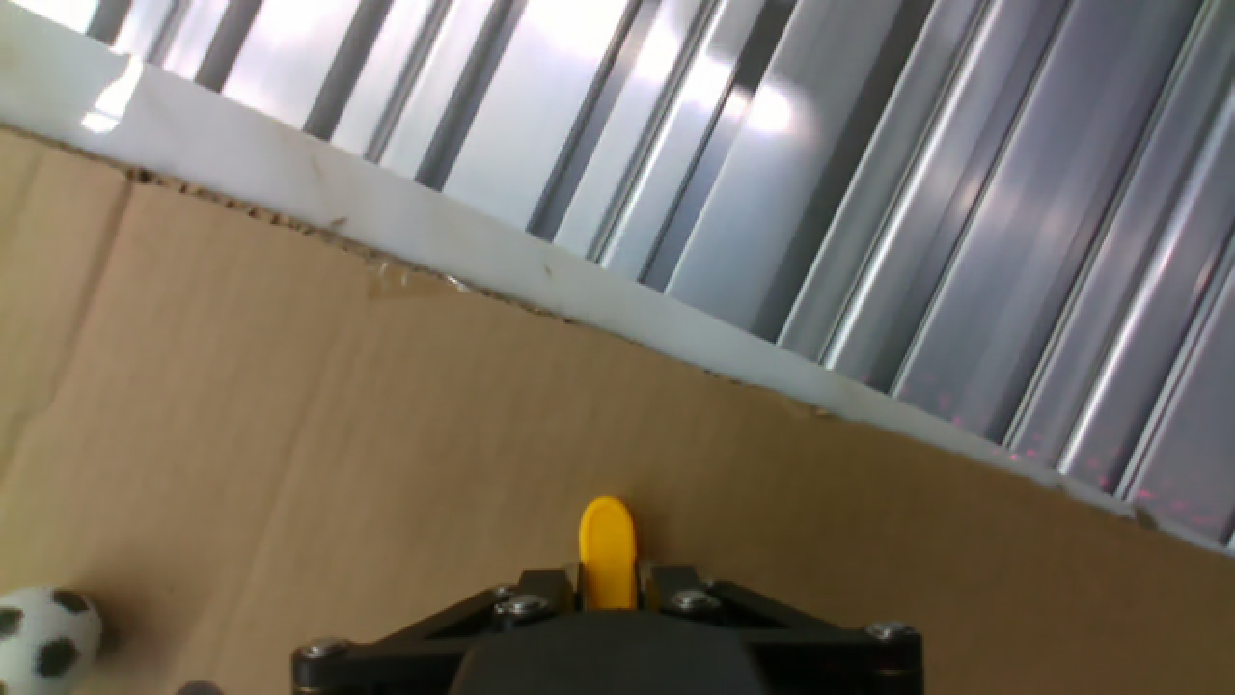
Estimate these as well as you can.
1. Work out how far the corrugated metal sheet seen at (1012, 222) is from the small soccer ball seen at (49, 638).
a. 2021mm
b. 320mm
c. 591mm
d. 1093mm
b
